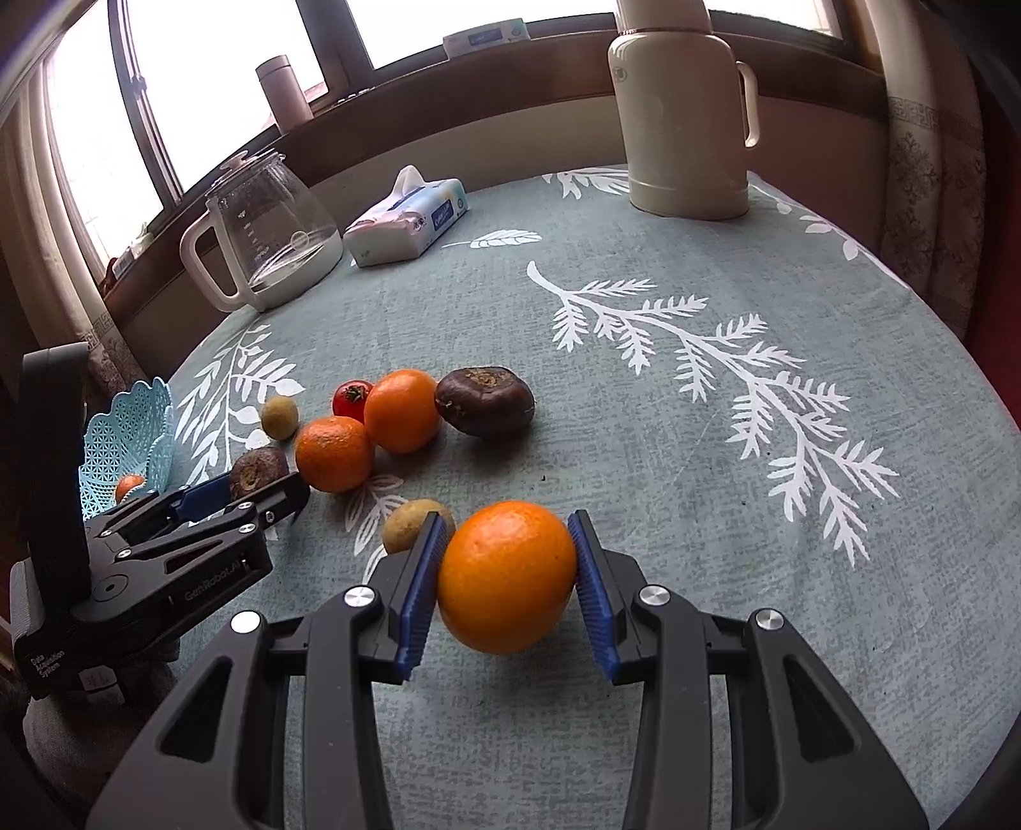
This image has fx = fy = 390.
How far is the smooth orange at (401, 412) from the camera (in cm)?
18.3
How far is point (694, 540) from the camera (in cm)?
12.3
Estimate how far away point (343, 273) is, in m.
0.405
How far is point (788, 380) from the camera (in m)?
0.152
